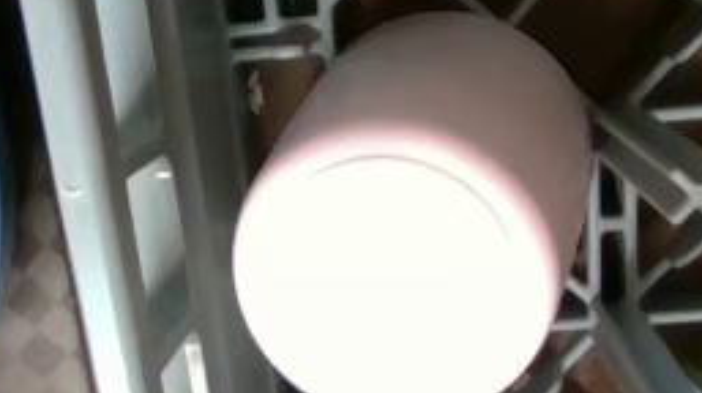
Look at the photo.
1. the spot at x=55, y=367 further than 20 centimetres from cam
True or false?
True.
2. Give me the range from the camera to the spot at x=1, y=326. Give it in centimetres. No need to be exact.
Approx. 27 centimetres.
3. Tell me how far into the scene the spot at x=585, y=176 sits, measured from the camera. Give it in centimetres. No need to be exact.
Approx. 19 centimetres.
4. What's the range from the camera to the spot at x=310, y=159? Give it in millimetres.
Approx. 146 millimetres.
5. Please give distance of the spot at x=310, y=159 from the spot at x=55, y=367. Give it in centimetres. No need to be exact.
Approx. 16 centimetres.
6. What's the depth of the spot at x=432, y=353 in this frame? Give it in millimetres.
Approx. 149 millimetres.
